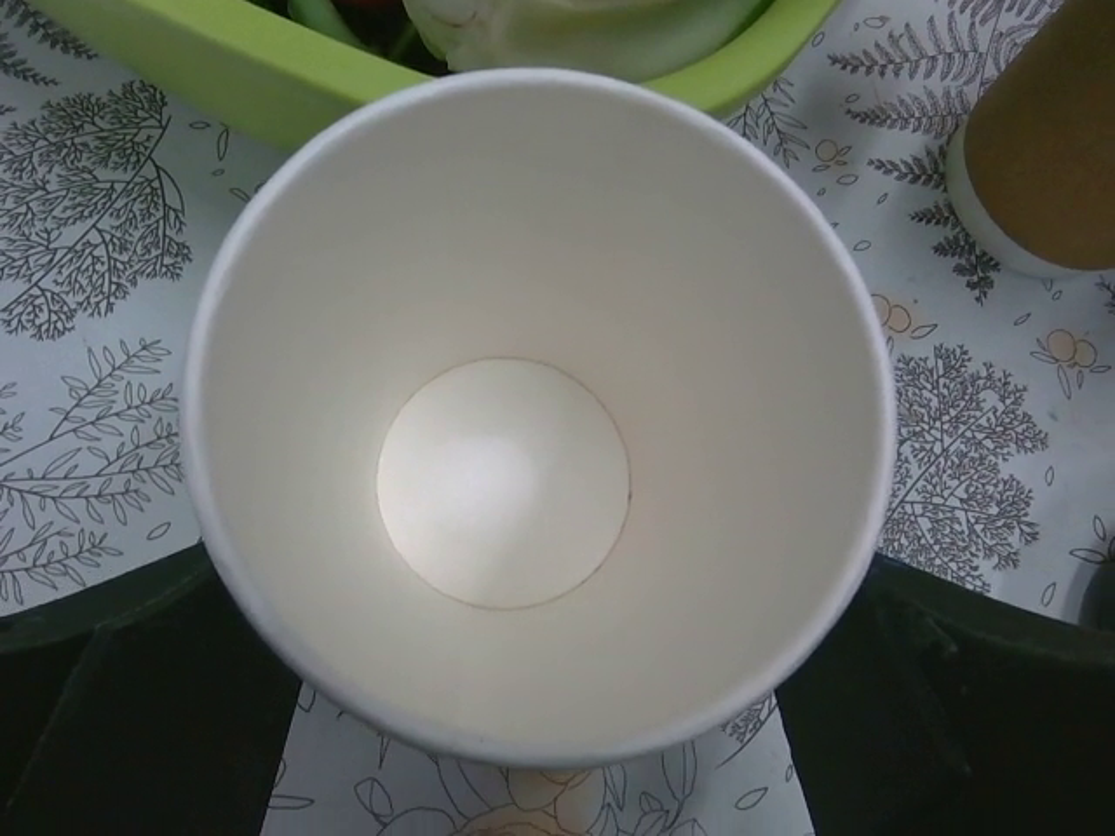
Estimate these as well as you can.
Q: Does the takeout coffee cup near column 540, row 417 measure less than 2 in from side to side?
A: Nope.
Q: I'd like the distance from the camera to the takeout coffee cup near column 540, row 417. I need it in inches.
A: ~5.8 in.
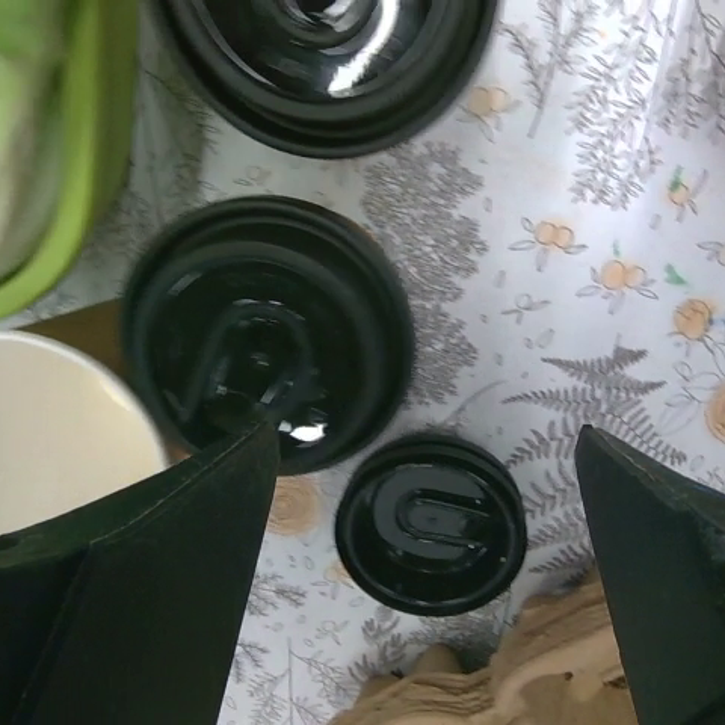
Q: Does the black lid near column 432, row 532 measure less than 7 in from side to side?
A: Yep.
Q: I'd like the distance from the camera to the black lid near column 432, row 532. I need it in inches.
A: ~11.5 in.
